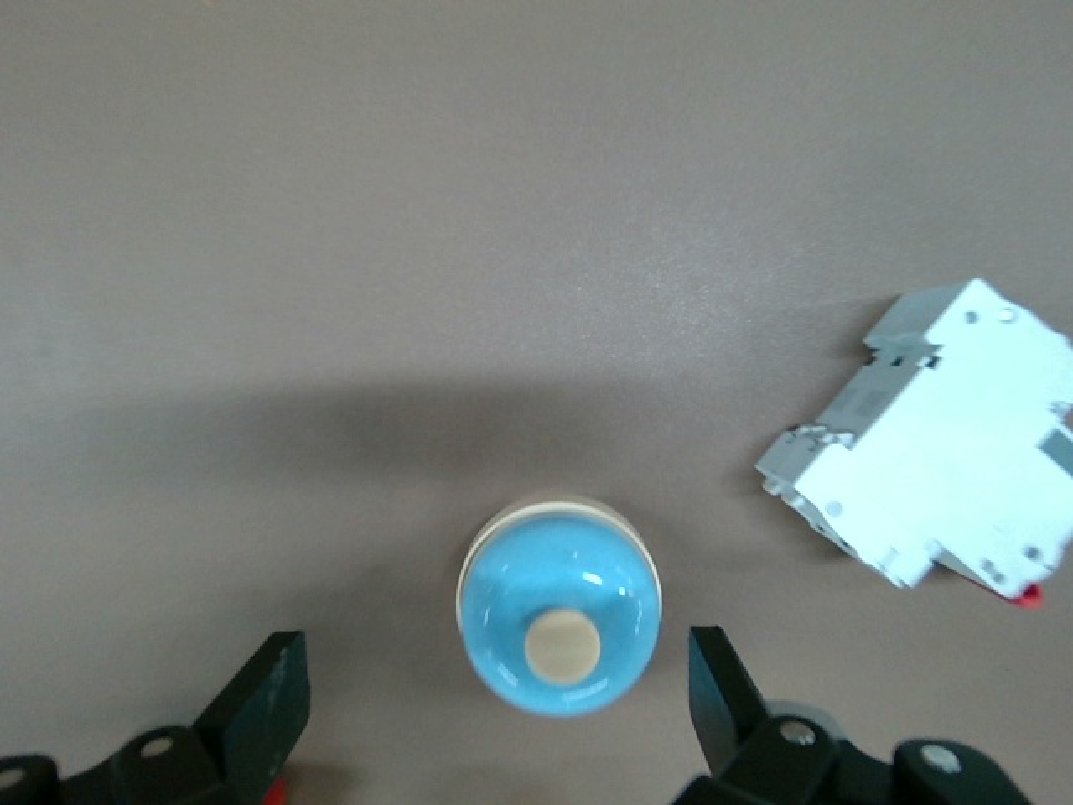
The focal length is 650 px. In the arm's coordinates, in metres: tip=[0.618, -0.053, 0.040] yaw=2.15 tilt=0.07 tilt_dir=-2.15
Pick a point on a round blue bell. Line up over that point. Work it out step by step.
Round blue bell: at (557, 629)
Spot straight below the gripper: (500, 625)
Error right in the picture ≈ 0.014 m
Error up in the picture ≈ 0.000 m
Picture right, in the arm's axes = (cos(yaw), sin(yaw)) = (cos(2.15), sin(2.15)) = (-0.547, 0.837)
Picture up, in the arm's axes = (-sin(yaw), cos(yaw)) = (-0.837, -0.547)
Move = error right × picture right + error up × picture up = 0.014 × (-0.547, 0.837) + 0.000 × (-0.837, -0.547) = (-0.008, 0.012) m
Target = tip + move = (0.618, -0.053) + (-0.008, 0.012) = (0.610, -0.041) m
Length of the move = √((-0.008)² + 0.012²) = 0.014 m
Lined up before the move (within 0.02 m)? 0.014 < 0.02, so yes
